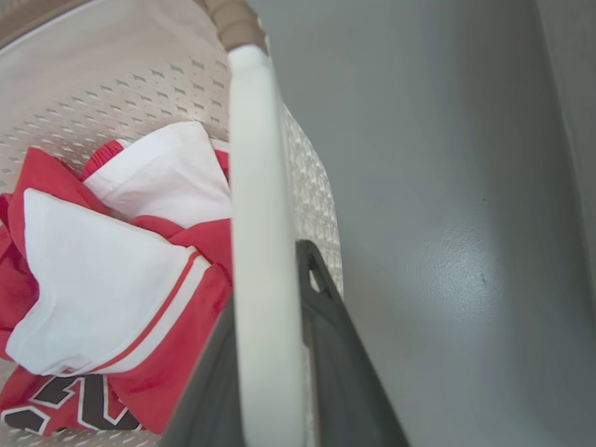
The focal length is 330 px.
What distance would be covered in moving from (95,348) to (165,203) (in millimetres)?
101

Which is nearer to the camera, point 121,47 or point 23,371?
point 121,47

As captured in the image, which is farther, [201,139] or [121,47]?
[201,139]

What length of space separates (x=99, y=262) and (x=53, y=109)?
0.305ft

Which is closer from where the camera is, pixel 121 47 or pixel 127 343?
pixel 121 47

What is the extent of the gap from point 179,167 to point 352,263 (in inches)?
5.05

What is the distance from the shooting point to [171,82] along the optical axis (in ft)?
0.53

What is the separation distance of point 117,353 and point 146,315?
0.107 feet

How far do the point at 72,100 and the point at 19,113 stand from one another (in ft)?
0.11

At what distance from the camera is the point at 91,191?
0.20 metres

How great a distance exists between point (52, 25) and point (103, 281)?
136 mm

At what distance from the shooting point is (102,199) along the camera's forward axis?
20.3 centimetres

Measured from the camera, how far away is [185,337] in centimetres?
18.8

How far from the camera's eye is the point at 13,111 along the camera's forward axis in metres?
0.17

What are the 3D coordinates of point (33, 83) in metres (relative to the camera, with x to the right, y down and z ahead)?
(-0.136, -0.072, 0.154)

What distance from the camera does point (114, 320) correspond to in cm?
19.1

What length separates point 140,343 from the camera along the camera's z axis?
190mm

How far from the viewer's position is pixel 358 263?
8.77 inches

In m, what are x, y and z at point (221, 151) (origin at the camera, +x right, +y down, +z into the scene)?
(-0.047, -0.045, 0.198)

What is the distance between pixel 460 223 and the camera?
0.21 m

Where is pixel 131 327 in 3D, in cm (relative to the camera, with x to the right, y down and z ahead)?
(-10.0, 6.3, 18.9)
